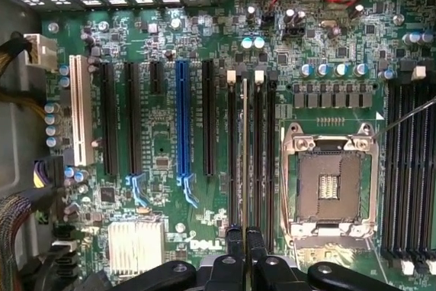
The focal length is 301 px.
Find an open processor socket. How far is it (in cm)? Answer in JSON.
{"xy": [329, 183], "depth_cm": 24.0}
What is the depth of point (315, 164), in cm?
23.8
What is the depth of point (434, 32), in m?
0.226
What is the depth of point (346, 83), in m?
0.233
